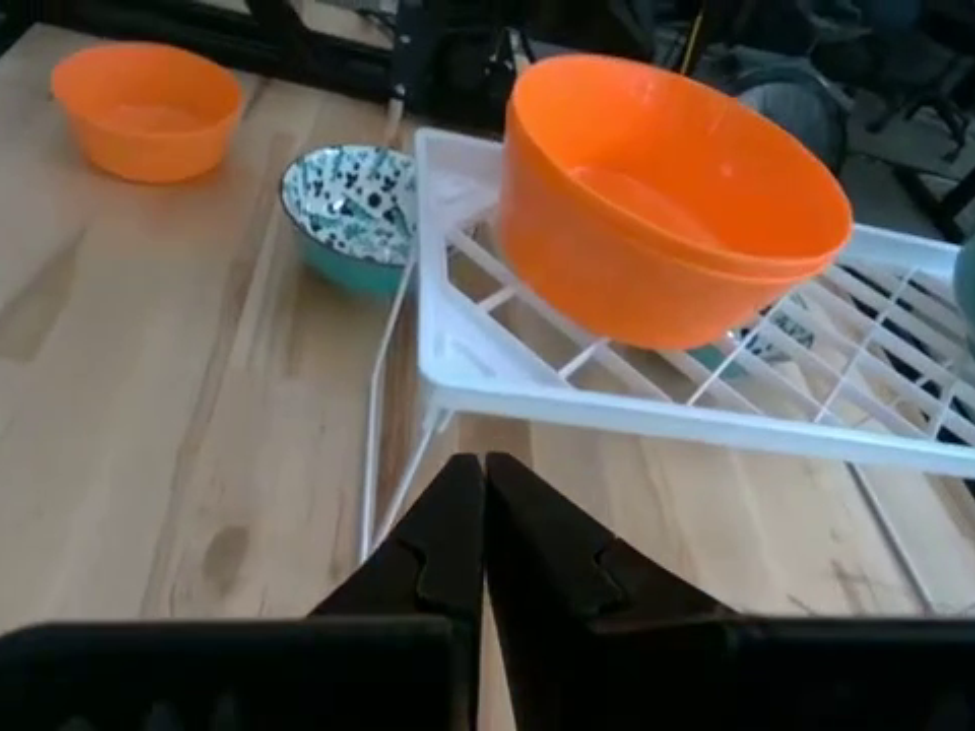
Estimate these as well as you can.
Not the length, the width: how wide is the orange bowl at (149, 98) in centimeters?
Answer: 11.0 centimeters
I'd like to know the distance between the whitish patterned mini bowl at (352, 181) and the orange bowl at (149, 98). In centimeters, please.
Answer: 18.4 centimeters
